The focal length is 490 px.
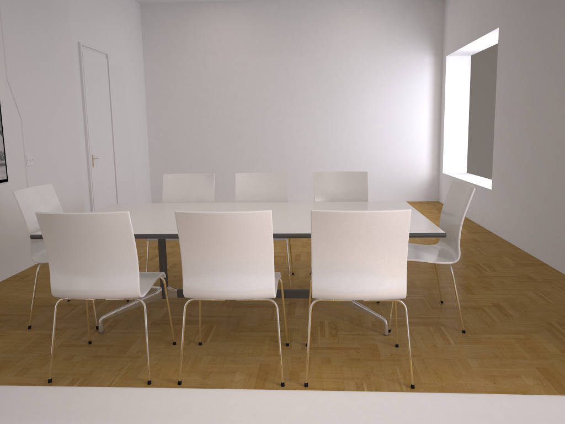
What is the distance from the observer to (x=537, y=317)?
3.36 m

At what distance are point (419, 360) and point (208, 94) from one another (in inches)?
269

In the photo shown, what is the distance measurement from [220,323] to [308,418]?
267 cm

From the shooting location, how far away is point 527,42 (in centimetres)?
503

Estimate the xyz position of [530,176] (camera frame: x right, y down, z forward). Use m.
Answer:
(2.52, -0.25, 4.98)

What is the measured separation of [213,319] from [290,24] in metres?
6.32

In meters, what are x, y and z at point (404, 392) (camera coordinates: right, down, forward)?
(0.21, 0.33, 0.85)

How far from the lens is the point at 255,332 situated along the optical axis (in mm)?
3194

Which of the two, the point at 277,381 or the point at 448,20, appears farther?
the point at 448,20

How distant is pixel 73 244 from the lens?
2.46 meters

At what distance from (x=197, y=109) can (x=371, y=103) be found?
306cm

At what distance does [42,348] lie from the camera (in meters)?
3.02

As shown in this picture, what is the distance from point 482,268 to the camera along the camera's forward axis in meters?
4.55

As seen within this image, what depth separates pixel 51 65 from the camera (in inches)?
208

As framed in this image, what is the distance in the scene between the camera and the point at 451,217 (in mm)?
3363

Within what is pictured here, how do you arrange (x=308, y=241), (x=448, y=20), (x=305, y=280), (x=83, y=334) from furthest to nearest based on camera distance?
(x=448, y=20), (x=308, y=241), (x=305, y=280), (x=83, y=334)

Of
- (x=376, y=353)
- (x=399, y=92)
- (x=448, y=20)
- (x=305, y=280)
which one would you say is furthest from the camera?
(x=399, y=92)

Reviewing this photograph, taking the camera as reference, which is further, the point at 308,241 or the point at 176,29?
the point at 176,29

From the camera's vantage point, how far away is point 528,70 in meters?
5.01

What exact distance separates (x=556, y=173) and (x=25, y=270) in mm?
5082

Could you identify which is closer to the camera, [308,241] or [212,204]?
[212,204]

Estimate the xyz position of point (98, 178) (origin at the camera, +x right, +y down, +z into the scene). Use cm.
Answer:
(-253, -33, 674)

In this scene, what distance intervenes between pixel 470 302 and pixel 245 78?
6051 millimetres
